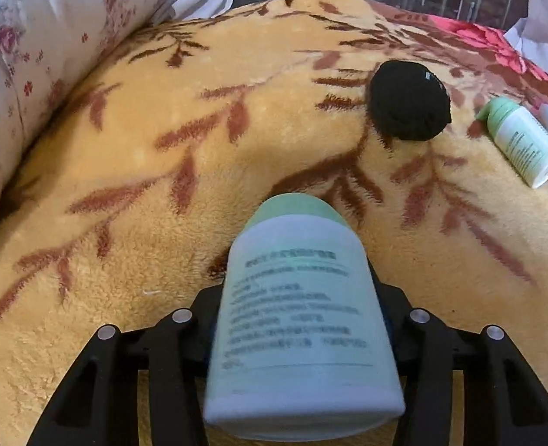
Input: Given the spot at (364,206) and the spot at (457,384), return the one farther from the camera.
Output: the spot at (364,206)
Input: Which is farther away in this picture, the spot at (375,270) or the spot at (144,35)?
Output: the spot at (144,35)
Input: Please report the distance between the lens and the spot at (224,413). (in centimetres)
Output: 5.4 centimeters
Input: I want to know how far the spot at (367,391) is from the spot at (144,35). (in centimetres)
Output: 48.0 centimeters
Input: Not the pixel distance, the real one: how far is the spot at (457,384) from the spot at (364,206)? (in centimetres)
Output: 9.9 centimeters
